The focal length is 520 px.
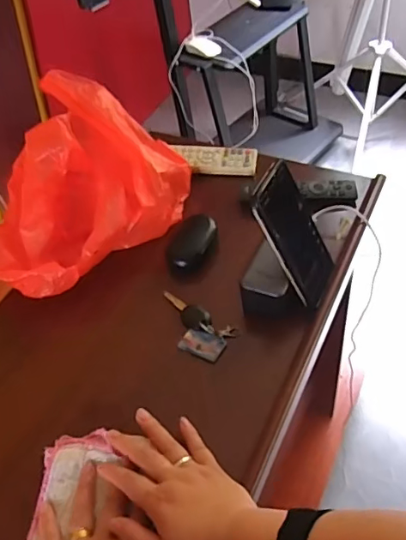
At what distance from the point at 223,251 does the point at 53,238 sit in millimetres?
216

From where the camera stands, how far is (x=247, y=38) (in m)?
1.673

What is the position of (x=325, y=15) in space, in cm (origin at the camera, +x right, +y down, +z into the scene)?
(53.5, -109.9, 227.2)

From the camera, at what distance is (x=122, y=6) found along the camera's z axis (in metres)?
1.786

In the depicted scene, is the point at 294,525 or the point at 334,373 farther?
the point at 334,373

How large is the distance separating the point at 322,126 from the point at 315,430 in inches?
55.18

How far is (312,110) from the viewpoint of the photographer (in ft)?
6.801

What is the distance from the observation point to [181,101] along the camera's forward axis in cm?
173.3

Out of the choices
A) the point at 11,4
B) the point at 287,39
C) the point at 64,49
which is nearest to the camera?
the point at 11,4

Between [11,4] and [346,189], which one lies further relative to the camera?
[11,4]

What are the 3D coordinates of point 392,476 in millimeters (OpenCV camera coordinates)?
(492, 537, 1281)

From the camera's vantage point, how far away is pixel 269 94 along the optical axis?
212.5cm

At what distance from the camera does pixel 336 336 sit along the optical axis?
107.2 centimetres

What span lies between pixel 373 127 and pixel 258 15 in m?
0.815

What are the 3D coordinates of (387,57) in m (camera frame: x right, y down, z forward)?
(0.729, -0.835, 2.039)

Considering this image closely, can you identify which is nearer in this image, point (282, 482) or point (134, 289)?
point (134, 289)

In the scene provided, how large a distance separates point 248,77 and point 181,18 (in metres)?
0.966

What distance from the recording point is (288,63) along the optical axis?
2.436m

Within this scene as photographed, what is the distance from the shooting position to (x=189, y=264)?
66.3 cm

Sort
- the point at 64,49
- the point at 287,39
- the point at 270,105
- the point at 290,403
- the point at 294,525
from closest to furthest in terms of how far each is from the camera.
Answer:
the point at 294,525 → the point at 290,403 → the point at 64,49 → the point at 270,105 → the point at 287,39

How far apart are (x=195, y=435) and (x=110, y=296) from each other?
0.208 metres

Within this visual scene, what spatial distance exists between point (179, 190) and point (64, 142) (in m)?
0.157

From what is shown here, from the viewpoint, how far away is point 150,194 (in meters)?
0.662
